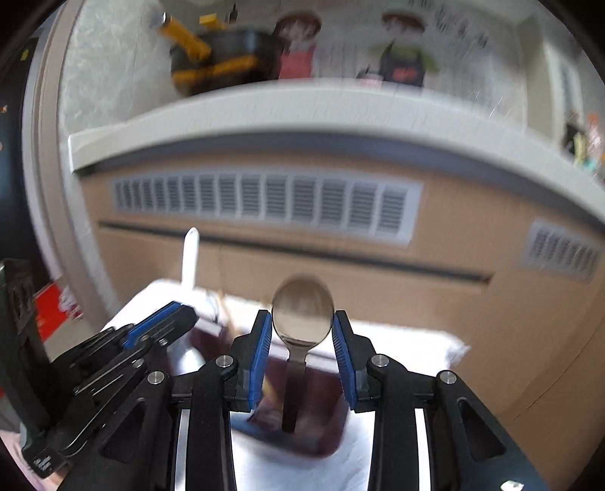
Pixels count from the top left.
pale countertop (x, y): (303,110)
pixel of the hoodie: Hoodie not visible.
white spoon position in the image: (189,261)
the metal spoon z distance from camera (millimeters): 125
